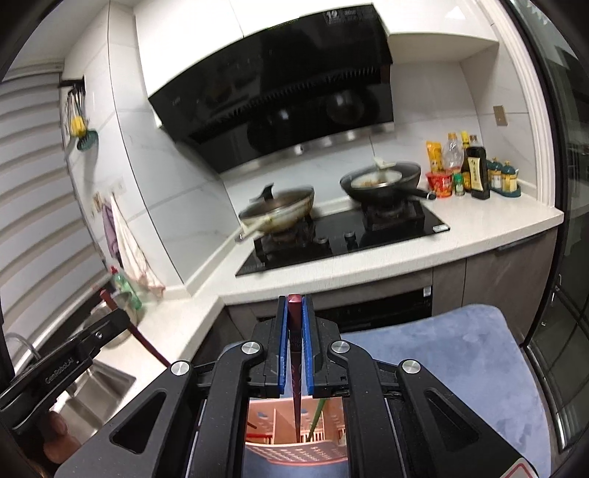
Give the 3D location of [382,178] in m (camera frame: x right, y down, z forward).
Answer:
(0.343, -0.273, 0.834)

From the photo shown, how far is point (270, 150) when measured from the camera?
97.0 centimetres

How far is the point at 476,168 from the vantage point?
25.94 inches

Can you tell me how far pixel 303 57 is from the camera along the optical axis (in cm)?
55.0

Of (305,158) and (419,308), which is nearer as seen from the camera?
(419,308)

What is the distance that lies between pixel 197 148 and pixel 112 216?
49.8cm

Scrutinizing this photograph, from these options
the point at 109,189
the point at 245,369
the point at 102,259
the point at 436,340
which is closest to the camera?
the point at 245,369

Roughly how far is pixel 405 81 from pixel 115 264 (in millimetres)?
1596

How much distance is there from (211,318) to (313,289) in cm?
32.9

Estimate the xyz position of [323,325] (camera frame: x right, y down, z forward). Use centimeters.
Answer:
(1.2, 3.5, 9.7)

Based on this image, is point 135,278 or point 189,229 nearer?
point 135,278

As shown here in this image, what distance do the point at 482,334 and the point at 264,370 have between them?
1.560 feet

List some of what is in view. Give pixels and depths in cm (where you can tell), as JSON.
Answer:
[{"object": "green chopstick", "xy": [316, 418], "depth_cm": 22.9}, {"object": "pink holder", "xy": [295, 452]}]

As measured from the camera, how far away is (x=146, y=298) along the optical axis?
82.9 cm

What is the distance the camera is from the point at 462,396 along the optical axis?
237mm

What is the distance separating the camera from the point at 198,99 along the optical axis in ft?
2.145

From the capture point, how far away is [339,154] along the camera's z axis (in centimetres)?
101.5

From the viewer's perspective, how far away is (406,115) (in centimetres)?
86.7
